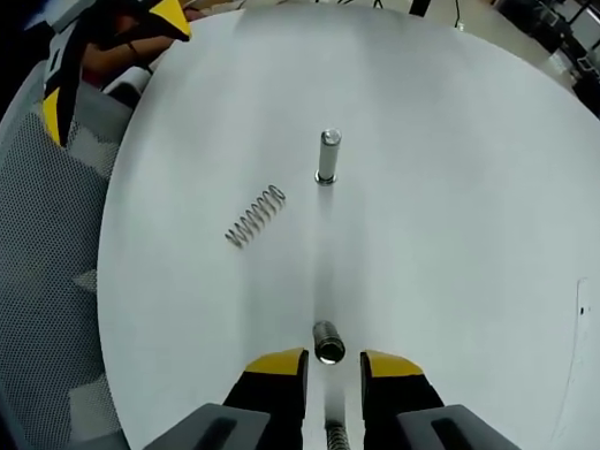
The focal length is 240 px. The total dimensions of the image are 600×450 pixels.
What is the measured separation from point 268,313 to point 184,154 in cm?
16.1

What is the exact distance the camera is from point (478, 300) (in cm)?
15.9

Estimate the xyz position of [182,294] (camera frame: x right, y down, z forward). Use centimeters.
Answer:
(-9.6, 5.3, 17.4)

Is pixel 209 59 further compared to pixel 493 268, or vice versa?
pixel 209 59

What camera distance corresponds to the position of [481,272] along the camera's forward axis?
0.542ft

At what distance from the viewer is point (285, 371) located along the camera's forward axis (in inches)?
3.28

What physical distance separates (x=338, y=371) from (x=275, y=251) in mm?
101

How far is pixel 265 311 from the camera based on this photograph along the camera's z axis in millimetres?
168

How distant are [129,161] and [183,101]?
0.086 meters

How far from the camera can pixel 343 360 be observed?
15.6cm

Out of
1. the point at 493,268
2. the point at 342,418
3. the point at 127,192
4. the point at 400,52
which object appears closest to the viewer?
the point at 342,418

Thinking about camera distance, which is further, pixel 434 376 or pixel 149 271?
pixel 149 271

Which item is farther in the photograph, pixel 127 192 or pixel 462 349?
pixel 127 192

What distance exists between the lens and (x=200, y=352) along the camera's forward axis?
0.162m

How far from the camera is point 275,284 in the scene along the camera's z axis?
6.80 inches

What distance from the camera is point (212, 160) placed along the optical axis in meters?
0.201

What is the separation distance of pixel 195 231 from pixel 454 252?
0.213m

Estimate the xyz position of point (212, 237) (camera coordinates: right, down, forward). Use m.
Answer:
(-0.069, 0.009, 0.184)

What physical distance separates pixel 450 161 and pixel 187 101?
277 mm

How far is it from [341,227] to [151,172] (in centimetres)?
18.7

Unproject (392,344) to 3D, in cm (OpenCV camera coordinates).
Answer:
(6.8, 8.9, 15.7)

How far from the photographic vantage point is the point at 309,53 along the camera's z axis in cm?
23.3

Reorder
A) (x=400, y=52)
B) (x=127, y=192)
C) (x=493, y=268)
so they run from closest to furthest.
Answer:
(x=493, y=268) < (x=127, y=192) < (x=400, y=52)
